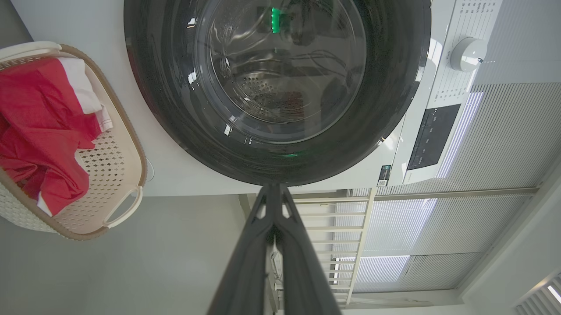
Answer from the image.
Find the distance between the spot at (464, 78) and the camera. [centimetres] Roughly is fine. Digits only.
40
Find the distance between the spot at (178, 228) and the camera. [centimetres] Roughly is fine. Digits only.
85
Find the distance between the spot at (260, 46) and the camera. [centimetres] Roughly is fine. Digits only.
40
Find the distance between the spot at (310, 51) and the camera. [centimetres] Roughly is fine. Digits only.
39
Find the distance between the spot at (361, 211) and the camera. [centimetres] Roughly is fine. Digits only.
199
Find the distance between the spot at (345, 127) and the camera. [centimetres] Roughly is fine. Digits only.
42
